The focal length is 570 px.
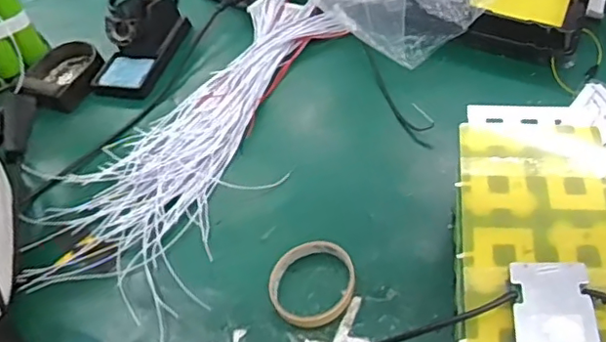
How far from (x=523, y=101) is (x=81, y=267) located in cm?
54.3

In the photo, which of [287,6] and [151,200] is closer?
[151,200]

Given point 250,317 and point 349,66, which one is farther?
point 349,66

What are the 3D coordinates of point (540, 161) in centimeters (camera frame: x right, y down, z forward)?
(21.7, -0.7, 49.2)

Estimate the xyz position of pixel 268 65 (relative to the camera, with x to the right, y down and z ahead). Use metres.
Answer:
(-0.041, -0.139, 0.761)

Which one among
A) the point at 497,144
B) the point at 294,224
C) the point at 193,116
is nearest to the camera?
the point at 497,144

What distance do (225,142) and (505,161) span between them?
0.35 meters

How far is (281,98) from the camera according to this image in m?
0.84

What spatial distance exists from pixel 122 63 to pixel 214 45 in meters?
0.12

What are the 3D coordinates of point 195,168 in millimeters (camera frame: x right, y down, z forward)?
(-116, -6, 699)

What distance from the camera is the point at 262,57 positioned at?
29.85 inches

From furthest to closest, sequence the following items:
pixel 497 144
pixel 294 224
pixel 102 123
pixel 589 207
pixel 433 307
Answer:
pixel 102 123 > pixel 294 224 > pixel 433 307 > pixel 497 144 > pixel 589 207

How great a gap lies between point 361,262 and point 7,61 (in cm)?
53.4

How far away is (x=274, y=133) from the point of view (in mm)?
835

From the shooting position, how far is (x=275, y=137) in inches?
32.91

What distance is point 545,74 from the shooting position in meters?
0.71

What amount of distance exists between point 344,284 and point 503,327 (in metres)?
0.22

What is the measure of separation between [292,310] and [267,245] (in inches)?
3.12

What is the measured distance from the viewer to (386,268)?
24.20 inches

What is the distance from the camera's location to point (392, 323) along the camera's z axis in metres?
0.58

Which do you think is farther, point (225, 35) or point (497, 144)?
point (225, 35)

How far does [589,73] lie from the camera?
27.66 inches

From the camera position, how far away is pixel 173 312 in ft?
2.02
